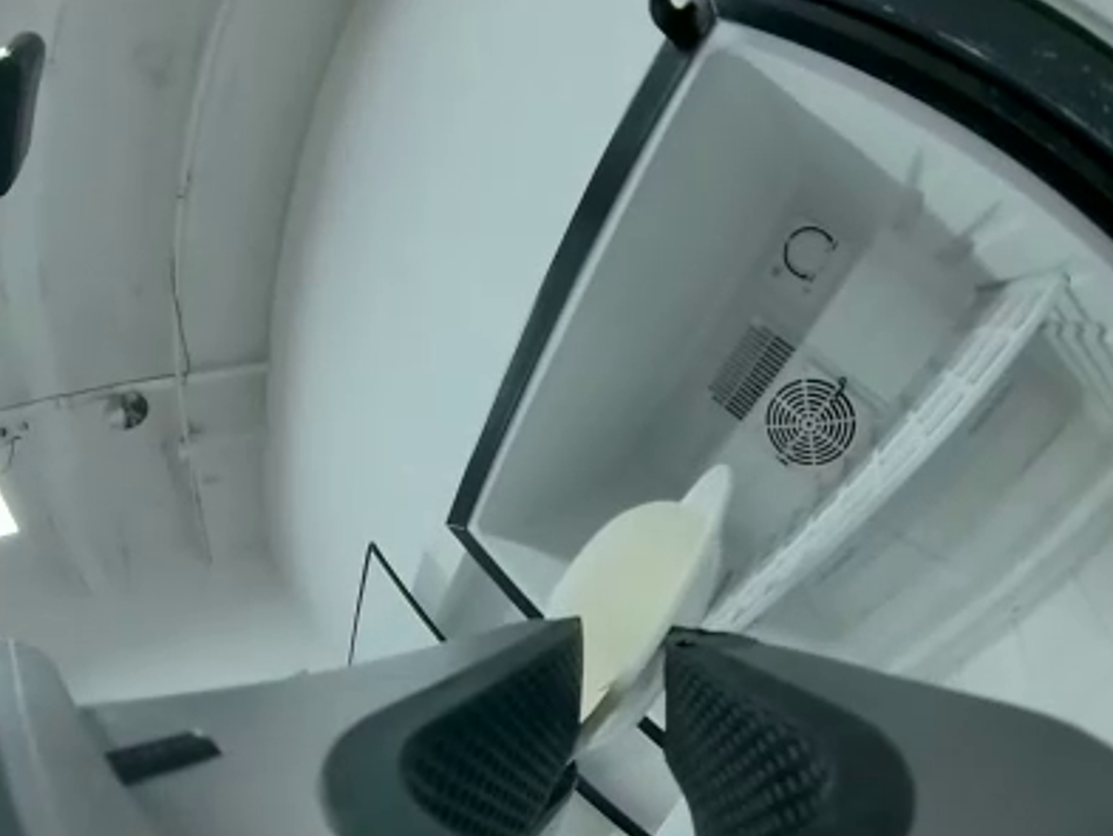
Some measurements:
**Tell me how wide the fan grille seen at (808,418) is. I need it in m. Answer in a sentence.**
For the fan grille seen at (808,418), the width is 0.079 meters.

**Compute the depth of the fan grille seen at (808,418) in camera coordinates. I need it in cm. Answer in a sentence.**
From where the picture was taken, the fan grille seen at (808,418) is about 36.4 centimeters away.

